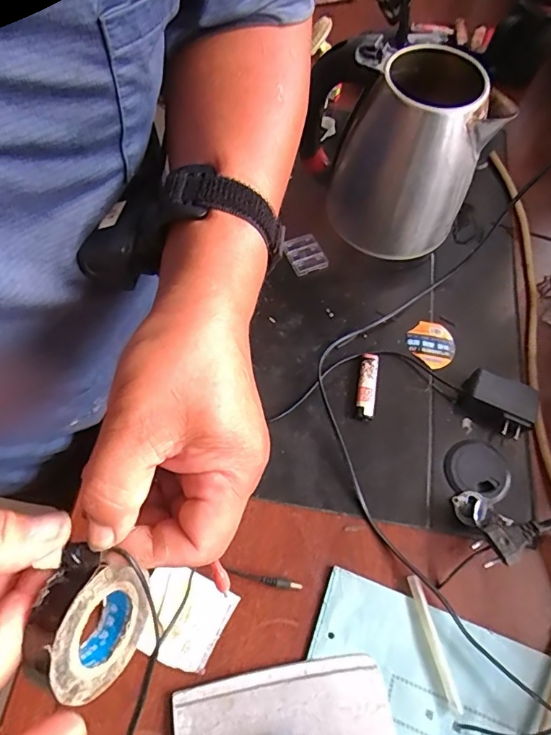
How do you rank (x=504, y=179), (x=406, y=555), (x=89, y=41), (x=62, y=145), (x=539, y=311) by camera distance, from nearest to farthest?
(x=89, y=41) → (x=62, y=145) → (x=406, y=555) → (x=539, y=311) → (x=504, y=179)

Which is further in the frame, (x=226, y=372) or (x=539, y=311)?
(x=539, y=311)

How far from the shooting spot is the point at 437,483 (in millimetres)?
485

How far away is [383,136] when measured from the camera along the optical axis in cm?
46.4

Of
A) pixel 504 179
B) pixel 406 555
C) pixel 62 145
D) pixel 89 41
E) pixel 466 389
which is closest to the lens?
pixel 89 41

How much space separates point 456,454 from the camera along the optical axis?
0.493 meters

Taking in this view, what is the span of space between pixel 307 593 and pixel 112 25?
443 millimetres

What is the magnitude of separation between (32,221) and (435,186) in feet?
1.328

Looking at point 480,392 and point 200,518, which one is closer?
point 200,518

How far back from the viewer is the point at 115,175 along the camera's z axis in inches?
9.95

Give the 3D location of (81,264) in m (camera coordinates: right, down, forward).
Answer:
(-0.112, -0.059, 0.268)

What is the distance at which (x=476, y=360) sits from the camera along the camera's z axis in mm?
530

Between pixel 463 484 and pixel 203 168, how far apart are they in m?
0.397

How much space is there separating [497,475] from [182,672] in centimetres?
34.8

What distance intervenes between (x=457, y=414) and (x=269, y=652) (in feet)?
0.973

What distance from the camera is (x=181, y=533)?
0.683ft

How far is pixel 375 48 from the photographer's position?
43.2cm

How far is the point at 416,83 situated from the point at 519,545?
46.2 cm

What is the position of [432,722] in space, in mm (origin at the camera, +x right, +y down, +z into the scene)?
(129, 289, 402)

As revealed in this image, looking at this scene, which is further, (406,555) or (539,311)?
(539,311)

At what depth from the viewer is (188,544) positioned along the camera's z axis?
205 millimetres

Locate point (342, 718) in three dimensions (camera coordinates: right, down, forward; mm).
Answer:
(55, 287, 402)

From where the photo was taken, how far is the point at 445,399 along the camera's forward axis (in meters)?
0.530
